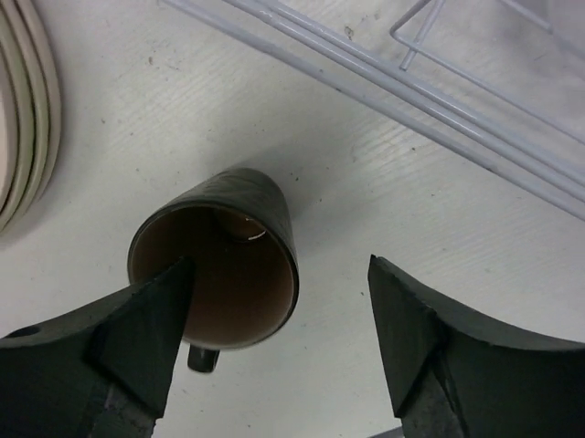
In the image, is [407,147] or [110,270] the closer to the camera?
[407,147]

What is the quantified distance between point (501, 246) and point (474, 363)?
17.7 centimetres

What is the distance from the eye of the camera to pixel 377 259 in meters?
0.139

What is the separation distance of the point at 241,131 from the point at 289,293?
0.096m

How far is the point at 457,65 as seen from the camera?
174 millimetres

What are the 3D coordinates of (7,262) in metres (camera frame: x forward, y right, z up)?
(0.232, -0.191, -0.027)

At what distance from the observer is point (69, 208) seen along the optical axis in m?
0.214

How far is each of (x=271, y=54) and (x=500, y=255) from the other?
175mm

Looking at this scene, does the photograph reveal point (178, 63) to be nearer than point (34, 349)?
No

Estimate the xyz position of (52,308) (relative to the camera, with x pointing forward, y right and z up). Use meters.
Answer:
(0.245, -0.171, -0.061)

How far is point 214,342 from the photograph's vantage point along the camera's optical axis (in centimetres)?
15.4

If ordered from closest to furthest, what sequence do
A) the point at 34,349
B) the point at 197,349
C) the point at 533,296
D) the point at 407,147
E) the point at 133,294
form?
the point at 34,349 < the point at 133,294 < the point at 197,349 < the point at 407,147 < the point at 533,296

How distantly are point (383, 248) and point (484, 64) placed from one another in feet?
0.363

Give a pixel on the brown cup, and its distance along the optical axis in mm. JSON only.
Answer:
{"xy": [242, 197], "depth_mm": 138}

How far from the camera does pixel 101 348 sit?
0.259 feet

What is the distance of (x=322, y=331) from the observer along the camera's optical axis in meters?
0.244

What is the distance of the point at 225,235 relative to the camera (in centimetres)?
21.3

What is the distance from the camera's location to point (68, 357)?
6.8 centimetres
